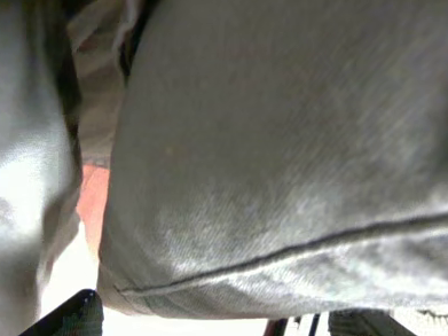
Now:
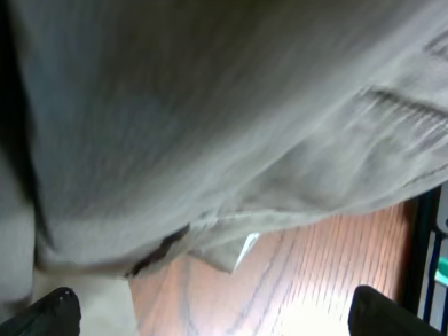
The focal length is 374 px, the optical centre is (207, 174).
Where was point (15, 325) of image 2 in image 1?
on the gripper
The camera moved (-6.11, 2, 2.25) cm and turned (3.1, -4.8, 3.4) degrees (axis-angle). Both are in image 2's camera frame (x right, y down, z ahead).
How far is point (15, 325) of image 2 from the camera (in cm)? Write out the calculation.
Match in image 1: it moves with the camera, so can't triangulate
Depth by eye ~ 7.7 cm
